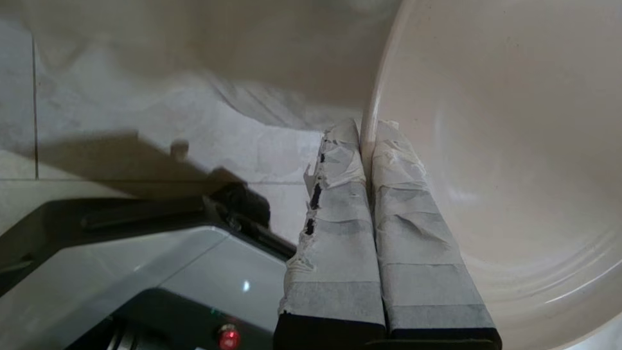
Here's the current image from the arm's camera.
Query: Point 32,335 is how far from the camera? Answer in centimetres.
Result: 44.0
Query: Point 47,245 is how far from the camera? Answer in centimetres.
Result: 43.2
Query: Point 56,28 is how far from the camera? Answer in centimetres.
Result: 54.4
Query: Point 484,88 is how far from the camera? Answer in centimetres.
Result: 15.7
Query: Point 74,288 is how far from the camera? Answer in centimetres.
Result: 43.5
